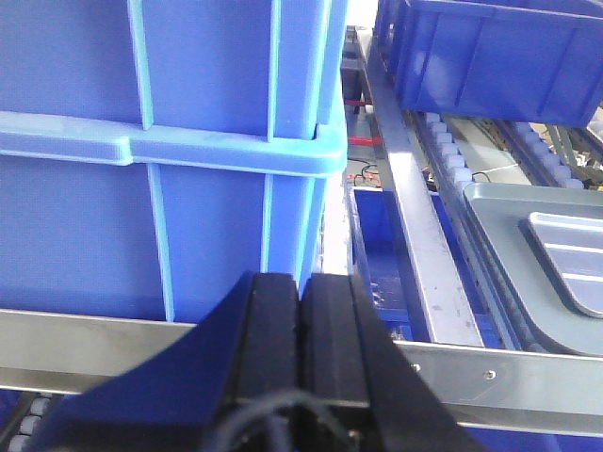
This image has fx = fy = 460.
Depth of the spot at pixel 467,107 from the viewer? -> Roughly 28.9 in.
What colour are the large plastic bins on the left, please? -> The large bins on the left are blue.
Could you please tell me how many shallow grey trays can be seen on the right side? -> There is one shallow grey tray on the right.
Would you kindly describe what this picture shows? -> The picture shows large blue plastic bins and a shallow grey tray around metal rails with rollers, with a dark gripper reaching in from the bottom.
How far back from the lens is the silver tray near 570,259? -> Roughly 17.4 in.
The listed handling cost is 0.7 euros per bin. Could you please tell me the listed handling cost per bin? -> 0.7 euros
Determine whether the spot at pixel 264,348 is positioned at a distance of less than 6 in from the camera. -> Yes.
